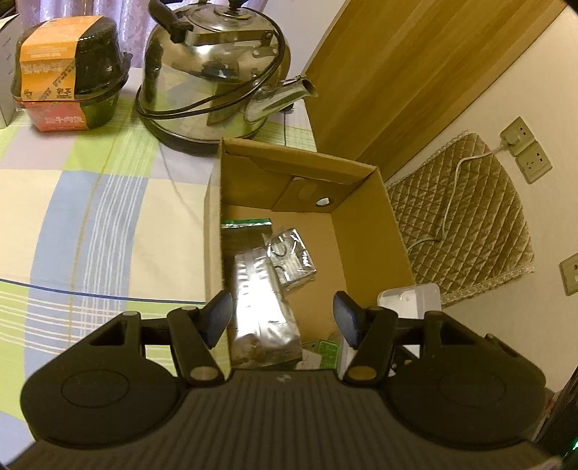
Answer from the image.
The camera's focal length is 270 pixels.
Query: Quick one: the spot at pixel (445, 122) or the spot at pixel (157, 294), which is farther out from the camera? Answer in a sentence.
Result: Ranking the spot at pixel (157, 294) and the spot at pixel (445, 122) by depth, the farther comes out as the spot at pixel (445, 122).
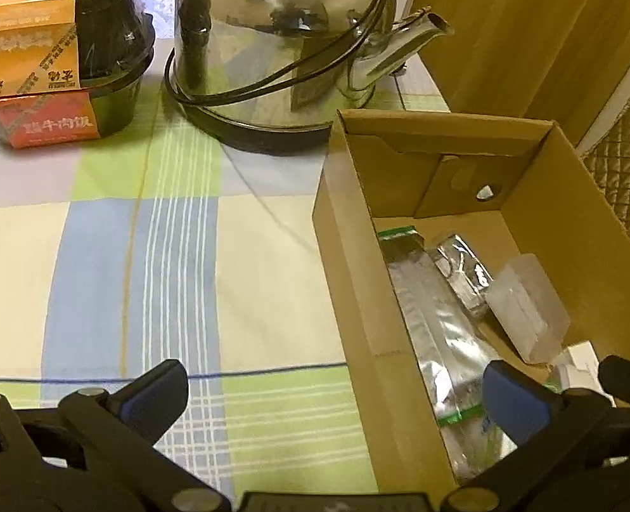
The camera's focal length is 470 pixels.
Query: Quick one: the spot at pixel (280, 103) or the spot at pixel (520, 96), which is farther out from the camera? Answer in a sentence.
Result: Ranking the spot at pixel (520, 96) and the spot at pixel (280, 103) by depth, the farther comes out as the spot at pixel (520, 96).
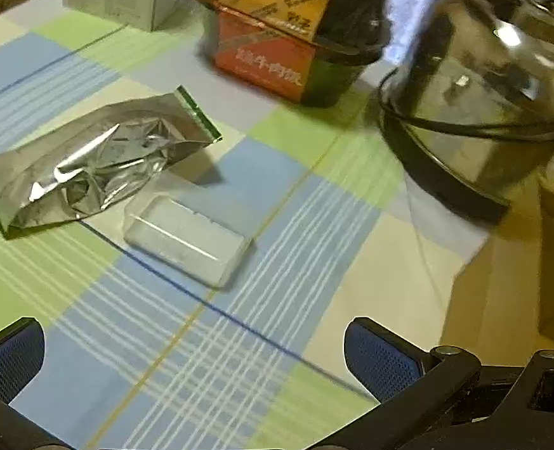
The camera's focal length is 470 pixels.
Query: Quick one: the spot at pixel (485, 383) or the spot at pixel (288, 369), which is farther out from the camera? Answer in a sentence.
Result: Ranking the spot at pixel (288, 369) and the spot at pixel (485, 383) by depth, the farther comes out as the spot at pixel (288, 369).
